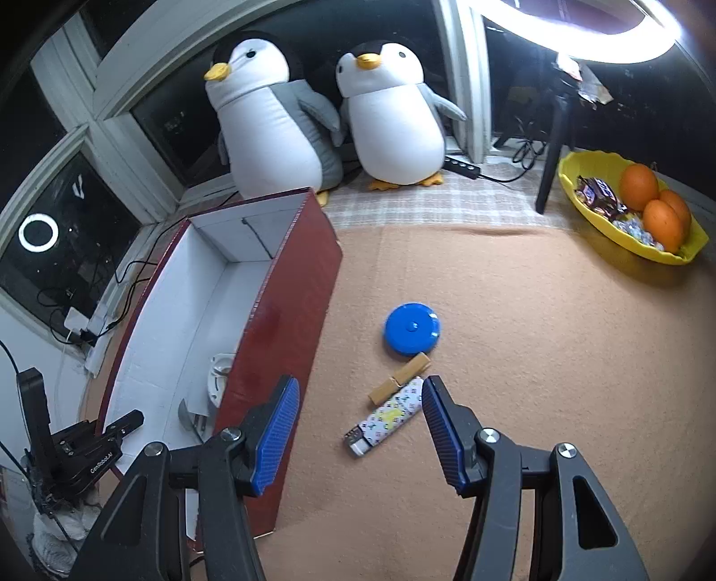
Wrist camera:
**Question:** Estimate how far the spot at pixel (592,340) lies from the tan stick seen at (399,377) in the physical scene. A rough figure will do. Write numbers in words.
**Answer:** twenty centimetres

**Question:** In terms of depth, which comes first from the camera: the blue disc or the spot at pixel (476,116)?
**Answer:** the blue disc

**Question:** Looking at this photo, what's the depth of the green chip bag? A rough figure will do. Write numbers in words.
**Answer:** not in the image

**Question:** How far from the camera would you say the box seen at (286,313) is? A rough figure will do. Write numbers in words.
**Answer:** twenty-one centimetres

